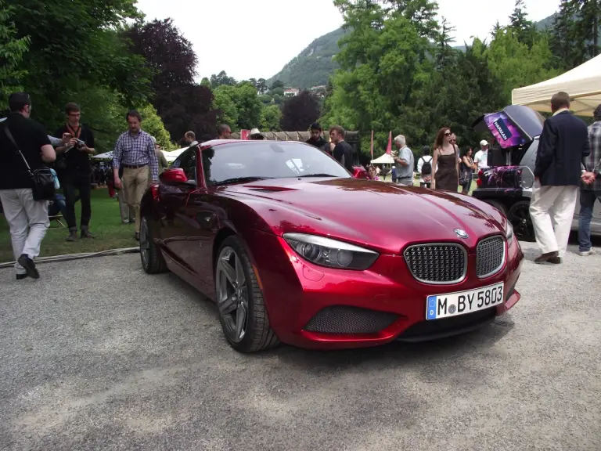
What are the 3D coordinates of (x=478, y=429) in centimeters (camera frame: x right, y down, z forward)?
(77, 88, 225)

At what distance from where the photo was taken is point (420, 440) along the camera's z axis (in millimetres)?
2178

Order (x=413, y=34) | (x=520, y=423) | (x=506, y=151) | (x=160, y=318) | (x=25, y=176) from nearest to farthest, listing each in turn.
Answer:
1. (x=520, y=423)
2. (x=160, y=318)
3. (x=25, y=176)
4. (x=506, y=151)
5. (x=413, y=34)

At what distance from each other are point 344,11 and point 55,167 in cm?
4299

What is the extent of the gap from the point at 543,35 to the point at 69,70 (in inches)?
1925

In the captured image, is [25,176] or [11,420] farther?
[25,176]

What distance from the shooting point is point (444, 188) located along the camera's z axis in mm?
7898

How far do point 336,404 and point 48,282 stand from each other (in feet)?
12.9

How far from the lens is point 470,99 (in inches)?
1497

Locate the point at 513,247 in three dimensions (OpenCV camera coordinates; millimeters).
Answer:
(1380, 144, 3359)

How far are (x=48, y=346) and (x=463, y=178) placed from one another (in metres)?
13.0

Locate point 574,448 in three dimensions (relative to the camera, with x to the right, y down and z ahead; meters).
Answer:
(1.10, 0.90, 2.09)

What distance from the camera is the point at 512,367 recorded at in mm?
2891

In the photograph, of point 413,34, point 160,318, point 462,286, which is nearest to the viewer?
point 462,286

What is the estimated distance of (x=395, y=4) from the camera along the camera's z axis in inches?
1800

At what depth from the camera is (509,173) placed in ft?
25.2

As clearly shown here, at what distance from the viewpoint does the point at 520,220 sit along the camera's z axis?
7.52m

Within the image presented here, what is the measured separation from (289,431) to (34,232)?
4200mm

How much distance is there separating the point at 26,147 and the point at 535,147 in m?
6.55

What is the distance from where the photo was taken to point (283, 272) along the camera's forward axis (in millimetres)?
2713

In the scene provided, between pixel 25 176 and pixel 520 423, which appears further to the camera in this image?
pixel 25 176

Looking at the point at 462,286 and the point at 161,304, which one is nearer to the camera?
the point at 462,286

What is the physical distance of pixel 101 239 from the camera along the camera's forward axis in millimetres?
7961
